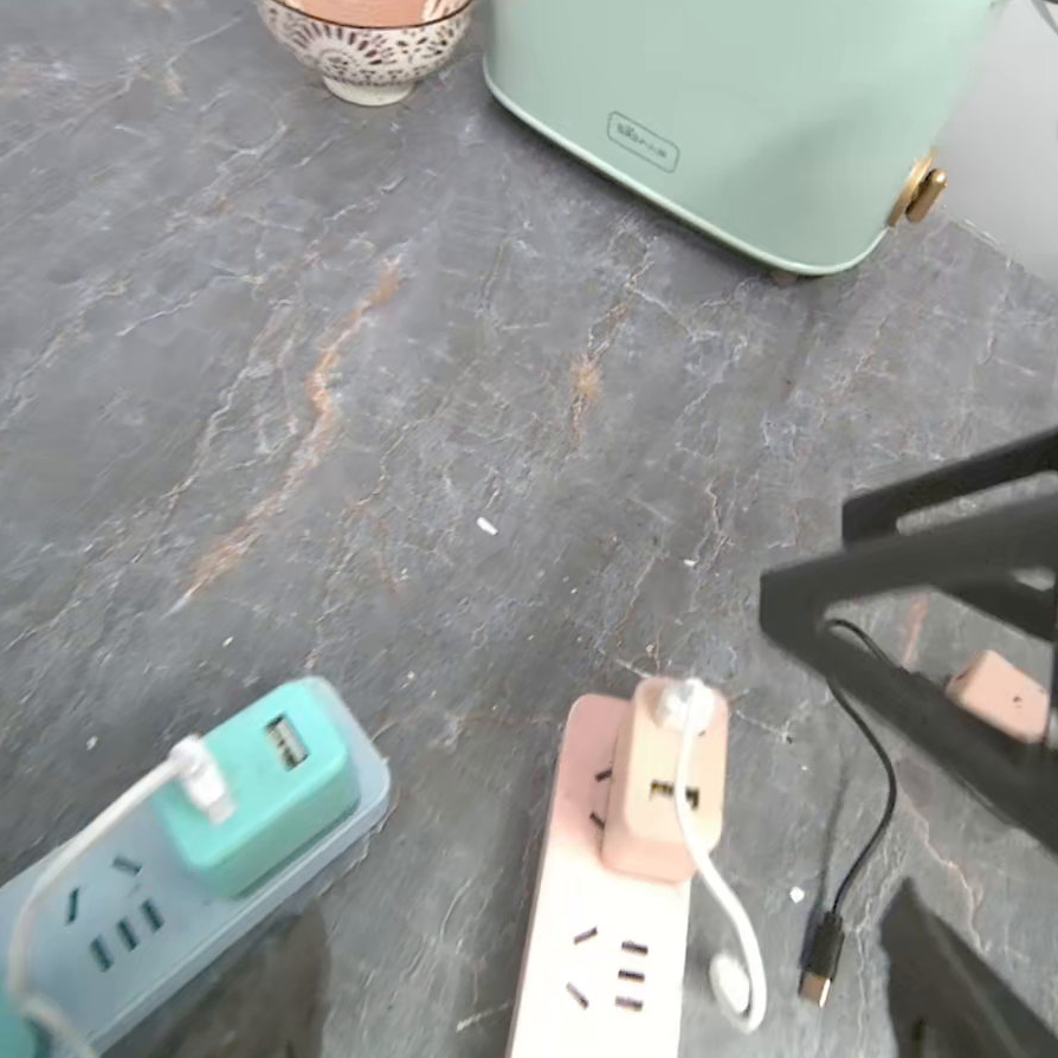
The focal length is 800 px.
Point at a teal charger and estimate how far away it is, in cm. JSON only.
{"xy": [279, 747], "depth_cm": 18.9}
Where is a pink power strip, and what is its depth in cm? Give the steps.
Pixel: (602, 969)
Endpoints: (528, 944), (681, 970)
Apparent size = sqrt((681 - 528)^2 + (970 - 944)^2) = 155 px
Actual size ≈ 4.4 cm
Distance = focal length * actual size / apparent size = 800 * 4.4 / 155 = 22.7 cm
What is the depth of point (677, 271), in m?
0.407
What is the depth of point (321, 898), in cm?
24.0
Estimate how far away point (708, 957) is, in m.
0.253
